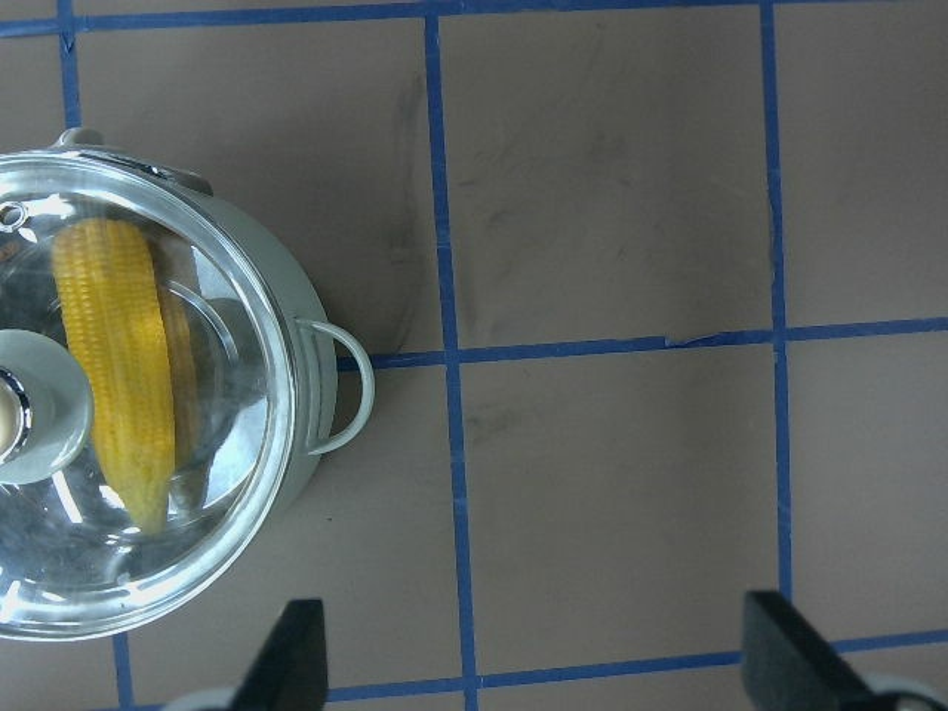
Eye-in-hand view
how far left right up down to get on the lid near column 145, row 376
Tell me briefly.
About 19.8 cm left and 2.6 cm up.
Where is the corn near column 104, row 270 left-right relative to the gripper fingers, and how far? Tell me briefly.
21.6 cm left, roughly.
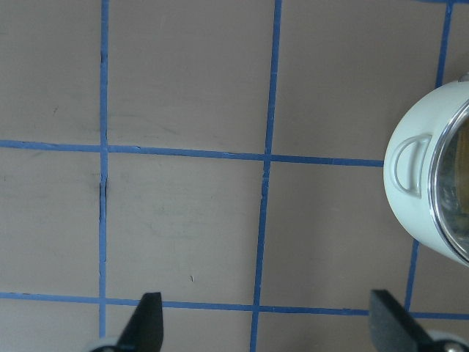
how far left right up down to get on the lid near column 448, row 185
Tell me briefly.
About 29.1 cm right and 1.2 cm up.
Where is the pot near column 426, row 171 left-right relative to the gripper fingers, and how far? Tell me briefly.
20.3 cm right, roughly.
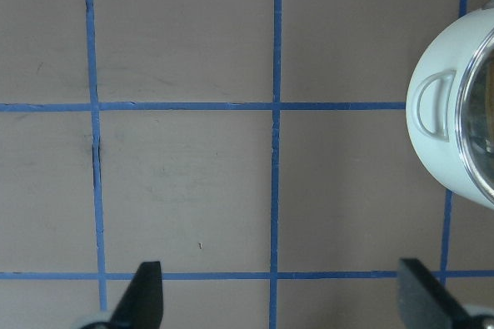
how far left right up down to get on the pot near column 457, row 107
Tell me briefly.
About 19.9 cm right and 5.6 cm up.
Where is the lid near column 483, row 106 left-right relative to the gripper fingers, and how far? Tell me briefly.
28.9 cm right, roughly.
